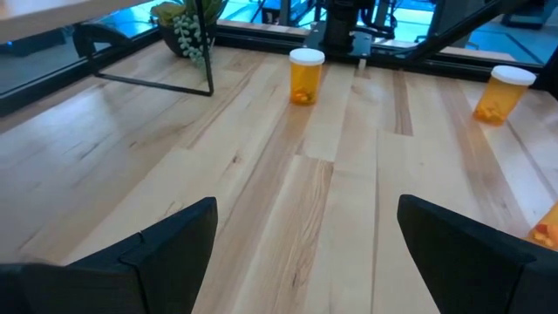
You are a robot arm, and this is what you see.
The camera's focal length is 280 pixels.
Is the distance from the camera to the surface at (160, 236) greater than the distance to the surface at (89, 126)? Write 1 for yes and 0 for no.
0
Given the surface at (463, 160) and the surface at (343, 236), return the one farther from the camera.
The surface at (463, 160).
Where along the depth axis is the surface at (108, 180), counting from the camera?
26.8 centimeters.
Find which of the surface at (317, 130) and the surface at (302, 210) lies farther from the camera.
The surface at (317, 130).
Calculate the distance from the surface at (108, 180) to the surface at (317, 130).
23.3 centimeters.
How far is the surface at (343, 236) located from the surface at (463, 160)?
18.8 centimeters.
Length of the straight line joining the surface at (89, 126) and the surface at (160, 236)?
33.6 centimeters.
